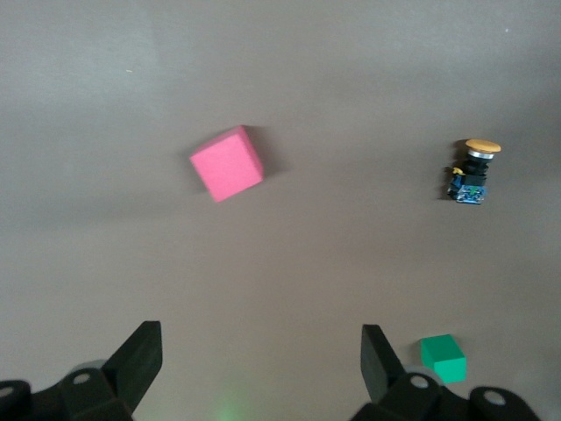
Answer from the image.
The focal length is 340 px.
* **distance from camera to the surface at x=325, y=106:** 41 cm.
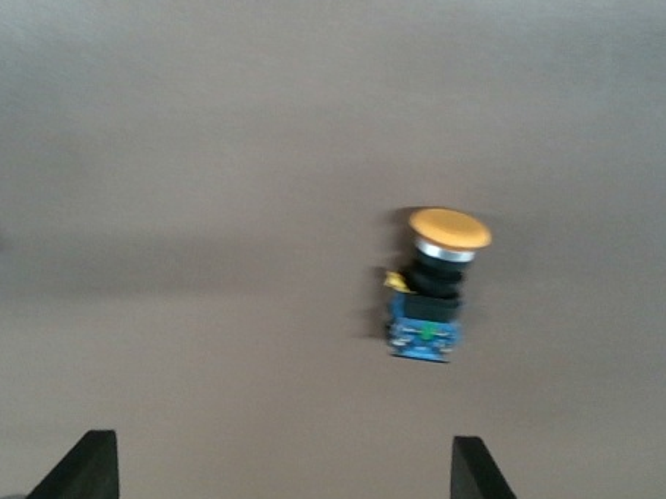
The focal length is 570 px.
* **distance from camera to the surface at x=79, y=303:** 31 cm.
